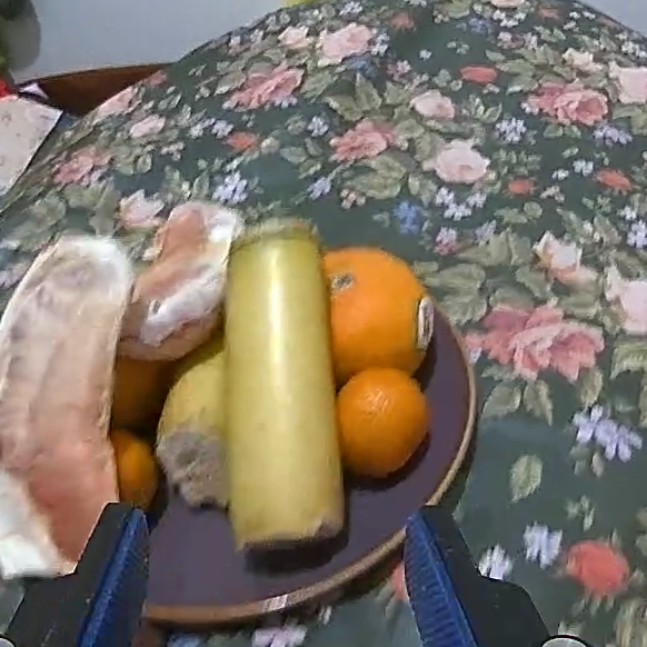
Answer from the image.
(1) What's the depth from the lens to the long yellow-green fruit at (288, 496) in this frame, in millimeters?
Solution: About 202 millimeters.
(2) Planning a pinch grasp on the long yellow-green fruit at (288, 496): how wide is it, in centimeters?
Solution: About 3.5 centimeters.
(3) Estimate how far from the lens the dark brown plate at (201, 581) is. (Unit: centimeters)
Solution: About 21.9 centimeters.
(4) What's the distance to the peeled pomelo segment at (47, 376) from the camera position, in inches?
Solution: About 8.6 inches.
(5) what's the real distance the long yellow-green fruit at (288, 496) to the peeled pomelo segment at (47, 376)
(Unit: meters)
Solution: About 0.088 meters.
